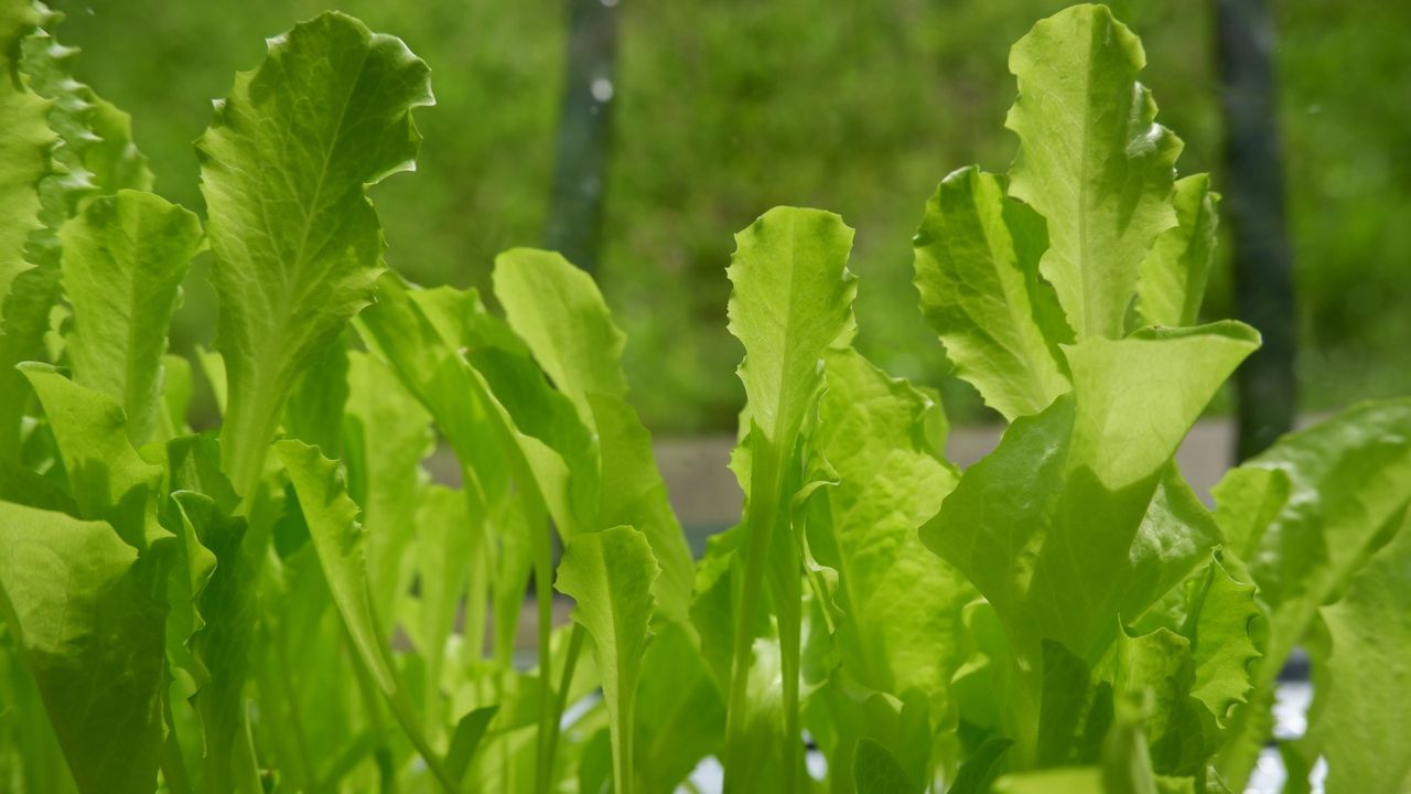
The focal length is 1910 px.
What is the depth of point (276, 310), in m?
0.393
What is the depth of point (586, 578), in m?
0.364
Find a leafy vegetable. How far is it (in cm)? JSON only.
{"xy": [298, 210], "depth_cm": 38.5}
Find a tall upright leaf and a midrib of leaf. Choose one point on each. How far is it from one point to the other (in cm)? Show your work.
Tall upright leaf: pixel (776, 411), depth ≈ 37.6 cm
Midrib of leaf: pixel (767, 524), depth ≈ 38.1 cm
Difference in the image plane ≈ 2.3 cm
Depth difference = 38.1 − 37.6 = 0.5 cm
Straight-line distance = √(difference in the image plane² + depth difference²) = √(2.3² + 0.5²) = 2.4 cm
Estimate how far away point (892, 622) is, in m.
0.415
